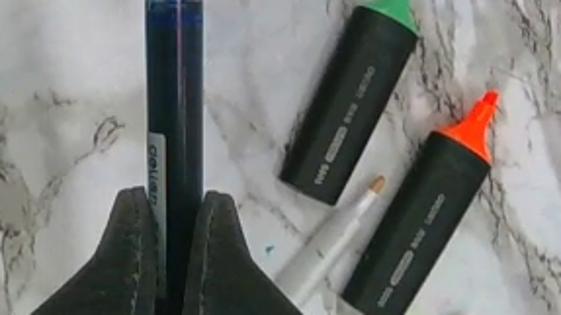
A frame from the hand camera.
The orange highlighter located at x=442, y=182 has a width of 1.0 in.
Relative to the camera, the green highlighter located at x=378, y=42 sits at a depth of 11.3 in.
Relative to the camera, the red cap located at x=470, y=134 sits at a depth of 11.5 in.
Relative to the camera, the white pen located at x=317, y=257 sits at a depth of 11.0 in.
